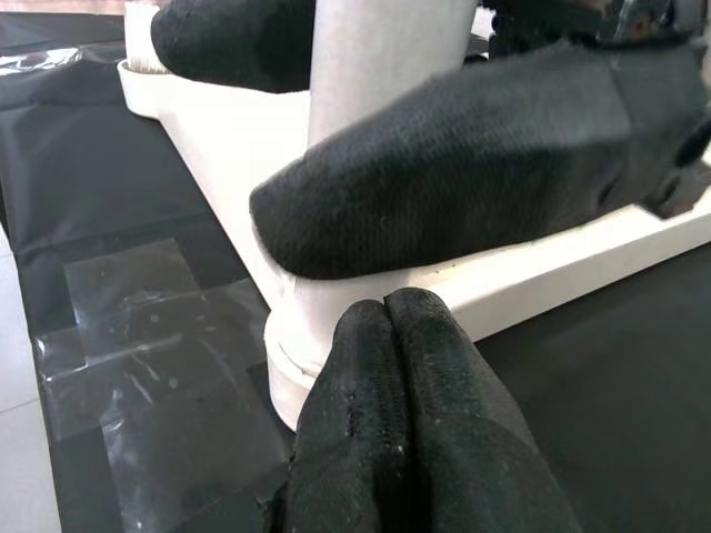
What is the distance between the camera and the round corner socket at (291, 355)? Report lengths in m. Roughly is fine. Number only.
0.14

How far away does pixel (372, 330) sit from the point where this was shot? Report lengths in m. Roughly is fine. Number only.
0.08

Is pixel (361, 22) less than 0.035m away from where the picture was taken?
no

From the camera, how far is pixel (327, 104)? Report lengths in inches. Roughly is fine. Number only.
4

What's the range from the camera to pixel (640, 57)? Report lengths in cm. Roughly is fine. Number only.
6

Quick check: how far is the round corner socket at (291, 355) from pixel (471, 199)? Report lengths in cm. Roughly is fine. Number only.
10

